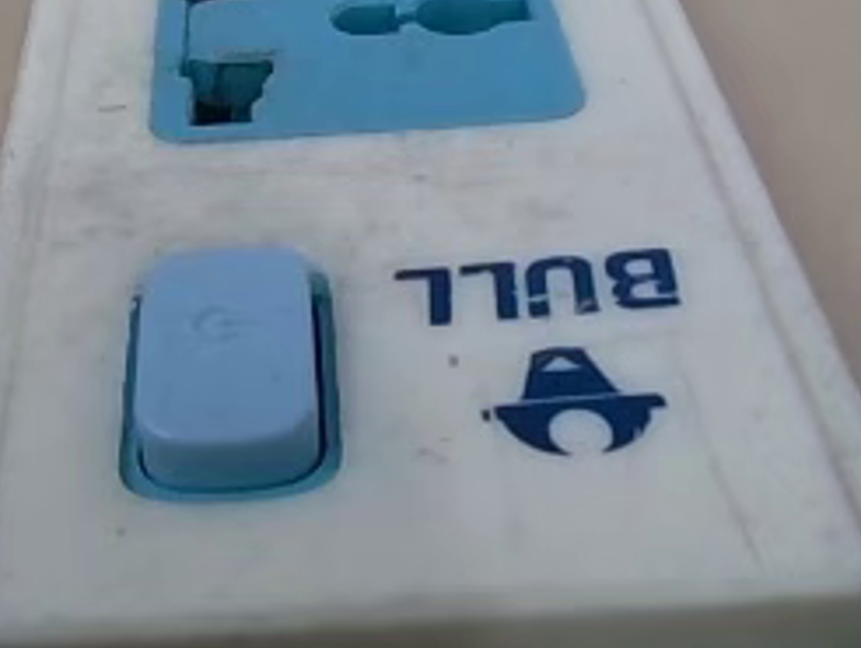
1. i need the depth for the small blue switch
around 77 millimetres
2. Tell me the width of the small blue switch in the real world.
around 11 millimetres
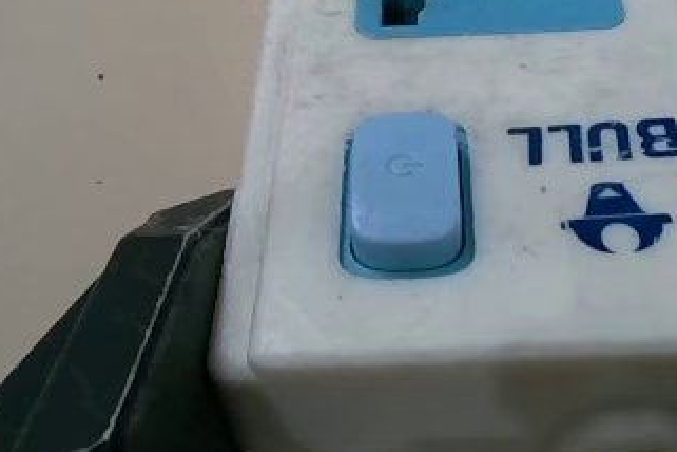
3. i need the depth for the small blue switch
around 79 millimetres
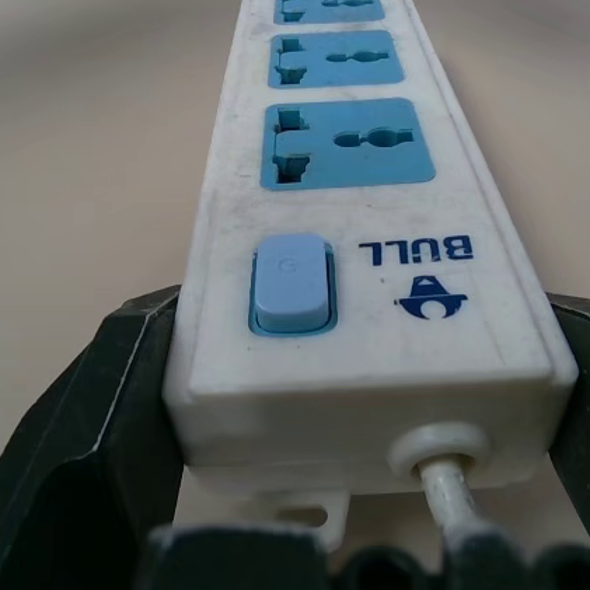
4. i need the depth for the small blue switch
around 79 millimetres
